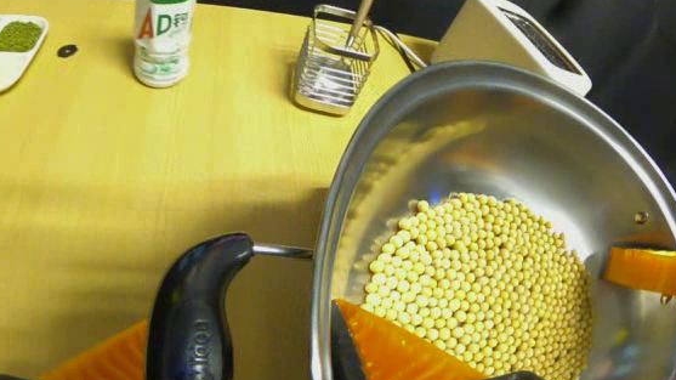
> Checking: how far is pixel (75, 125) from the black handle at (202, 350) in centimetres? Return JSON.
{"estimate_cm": 36}
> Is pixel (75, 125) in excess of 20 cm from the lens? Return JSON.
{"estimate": true}
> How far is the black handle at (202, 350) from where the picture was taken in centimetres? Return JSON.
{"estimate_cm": 8}
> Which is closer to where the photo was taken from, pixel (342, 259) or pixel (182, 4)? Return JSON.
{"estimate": "pixel (342, 259)"}
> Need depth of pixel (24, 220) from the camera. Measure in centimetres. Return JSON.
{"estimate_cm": 26}
